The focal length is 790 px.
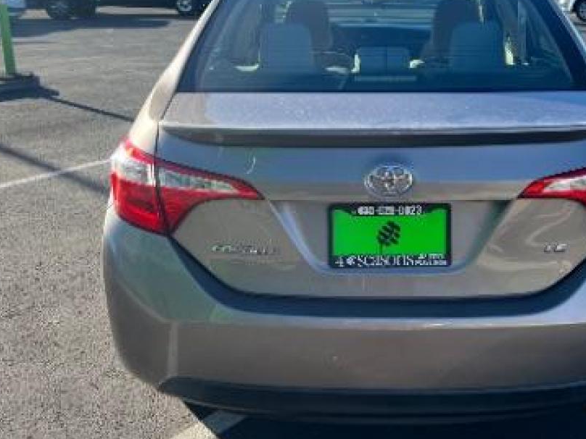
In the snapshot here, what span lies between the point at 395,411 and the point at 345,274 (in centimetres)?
41

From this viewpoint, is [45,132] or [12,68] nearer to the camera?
[45,132]

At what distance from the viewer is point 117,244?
2.42 m

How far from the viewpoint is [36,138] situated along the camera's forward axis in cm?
753

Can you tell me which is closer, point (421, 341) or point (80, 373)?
point (421, 341)

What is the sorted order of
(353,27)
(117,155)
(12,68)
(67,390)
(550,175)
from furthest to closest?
(12,68), (353,27), (67,390), (117,155), (550,175)

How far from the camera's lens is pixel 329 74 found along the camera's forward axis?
2.73 metres

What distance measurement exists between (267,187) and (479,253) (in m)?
0.61

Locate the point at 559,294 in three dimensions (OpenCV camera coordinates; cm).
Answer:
(75, 21, 217)

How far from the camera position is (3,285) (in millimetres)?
4319

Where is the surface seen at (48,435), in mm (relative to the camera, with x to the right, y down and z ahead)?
(-885, 786, 2999)

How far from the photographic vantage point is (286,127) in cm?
218

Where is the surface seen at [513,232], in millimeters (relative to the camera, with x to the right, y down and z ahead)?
(608, 35, 2134)

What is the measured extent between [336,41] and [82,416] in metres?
2.05

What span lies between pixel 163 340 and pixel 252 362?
28 cm

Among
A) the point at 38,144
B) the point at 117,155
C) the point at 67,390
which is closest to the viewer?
the point at 117,155

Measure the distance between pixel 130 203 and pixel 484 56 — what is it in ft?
4.42

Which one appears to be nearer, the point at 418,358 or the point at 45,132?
the point at 418,358

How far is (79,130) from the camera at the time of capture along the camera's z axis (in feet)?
25.6

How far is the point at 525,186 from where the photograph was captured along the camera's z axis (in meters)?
2.10

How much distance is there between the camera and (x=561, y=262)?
2174 mm

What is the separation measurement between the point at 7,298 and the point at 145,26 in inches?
696

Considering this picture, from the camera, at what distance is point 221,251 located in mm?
2258
